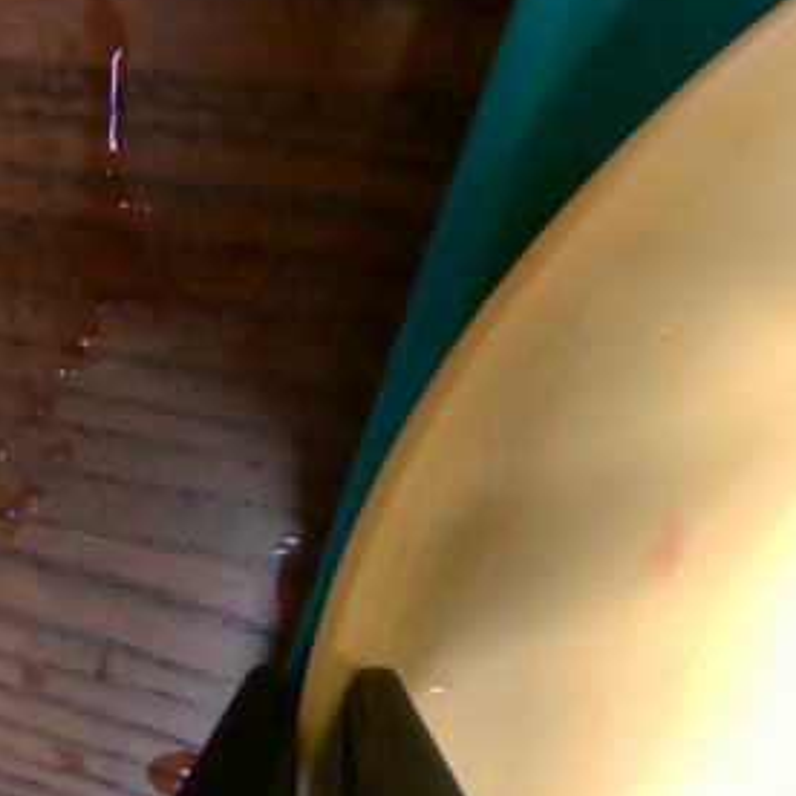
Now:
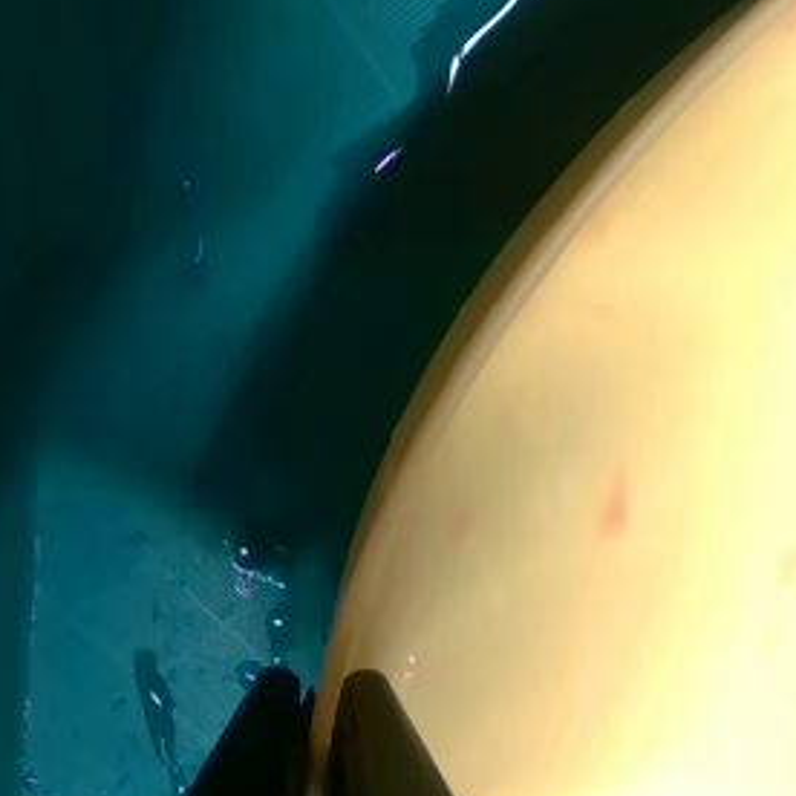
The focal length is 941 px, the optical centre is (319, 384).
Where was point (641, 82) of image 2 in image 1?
moved
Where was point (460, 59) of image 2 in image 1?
moved
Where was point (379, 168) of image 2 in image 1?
moved
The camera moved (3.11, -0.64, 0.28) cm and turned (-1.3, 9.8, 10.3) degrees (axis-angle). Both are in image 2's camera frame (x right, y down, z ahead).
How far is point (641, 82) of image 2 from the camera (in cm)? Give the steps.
Same point in image 1: it moved, so can't triangulate
Depth by eye ≈ 8.9 cm
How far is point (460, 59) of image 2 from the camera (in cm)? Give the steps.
Same point in image 1: it moved, so can't triangulate
Depth by eye ≈ 8.7 cm
